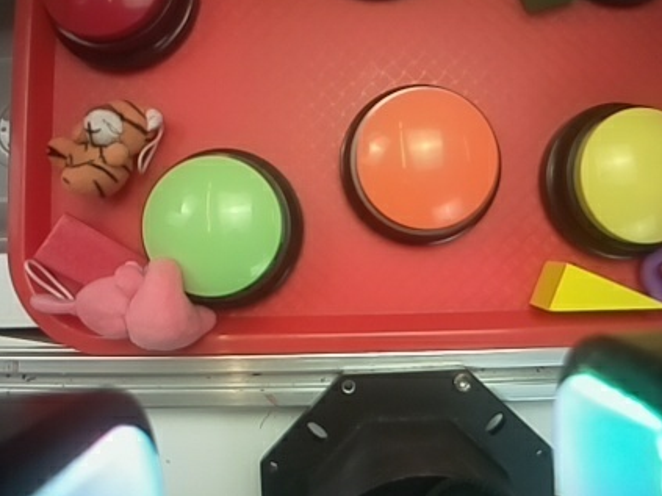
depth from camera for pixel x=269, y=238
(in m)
0.255 m.
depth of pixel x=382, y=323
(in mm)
281 mm.
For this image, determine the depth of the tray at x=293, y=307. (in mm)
286 mm.
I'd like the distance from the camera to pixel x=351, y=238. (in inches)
11.2 in.
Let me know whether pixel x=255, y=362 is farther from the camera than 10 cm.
Yep.
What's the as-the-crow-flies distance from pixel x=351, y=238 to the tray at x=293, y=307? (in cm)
4.9 cm.
